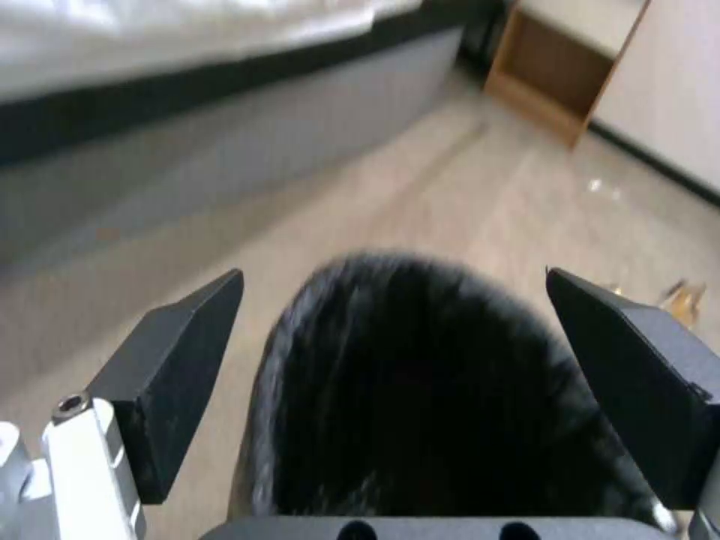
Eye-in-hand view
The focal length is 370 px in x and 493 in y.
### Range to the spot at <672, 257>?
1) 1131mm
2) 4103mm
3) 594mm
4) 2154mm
1)

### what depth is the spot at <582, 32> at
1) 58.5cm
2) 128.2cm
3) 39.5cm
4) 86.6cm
2)

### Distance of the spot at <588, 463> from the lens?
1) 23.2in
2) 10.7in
2)

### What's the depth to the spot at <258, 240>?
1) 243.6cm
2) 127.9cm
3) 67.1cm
3)

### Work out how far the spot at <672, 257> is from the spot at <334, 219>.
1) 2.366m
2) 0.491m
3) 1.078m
3)

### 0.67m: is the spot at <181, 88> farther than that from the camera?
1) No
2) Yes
1)

